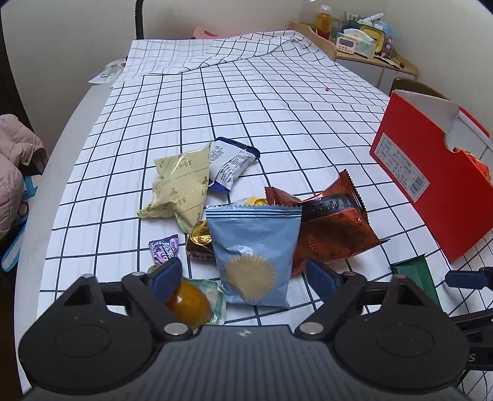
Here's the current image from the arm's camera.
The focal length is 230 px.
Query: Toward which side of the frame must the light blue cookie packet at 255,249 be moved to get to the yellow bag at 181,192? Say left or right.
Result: left
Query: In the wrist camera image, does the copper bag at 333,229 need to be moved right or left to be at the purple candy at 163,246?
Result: left
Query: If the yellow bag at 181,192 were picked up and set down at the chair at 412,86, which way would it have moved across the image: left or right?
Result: right
